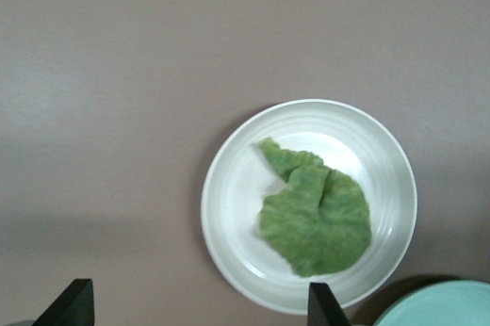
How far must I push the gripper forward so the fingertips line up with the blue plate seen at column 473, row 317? Roughly 0.188 m ahead of the tips.
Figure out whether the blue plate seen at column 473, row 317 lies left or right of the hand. Hmm, right.
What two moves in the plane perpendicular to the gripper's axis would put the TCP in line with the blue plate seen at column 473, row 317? Shift 0.258 m to the right and 0.110 m down.
